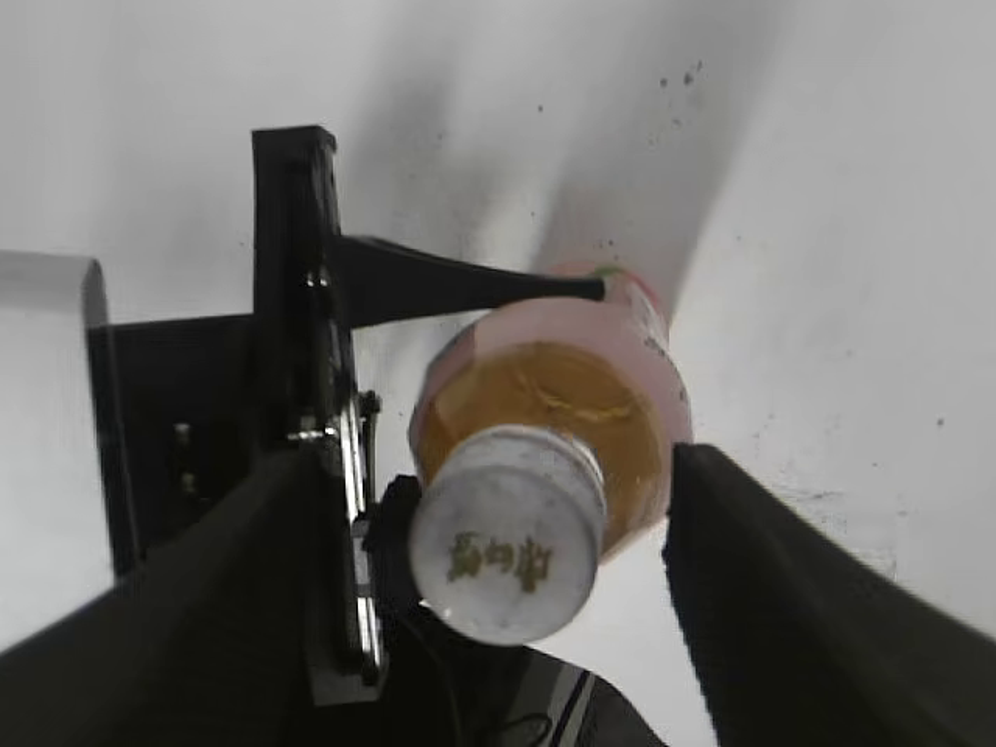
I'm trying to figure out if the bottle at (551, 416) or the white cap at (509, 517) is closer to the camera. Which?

The white cap.

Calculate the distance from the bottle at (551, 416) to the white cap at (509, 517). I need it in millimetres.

Around 40 millimetres, point to point.

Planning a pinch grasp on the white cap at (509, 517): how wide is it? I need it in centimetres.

That'd be about 2.9 centimetres.

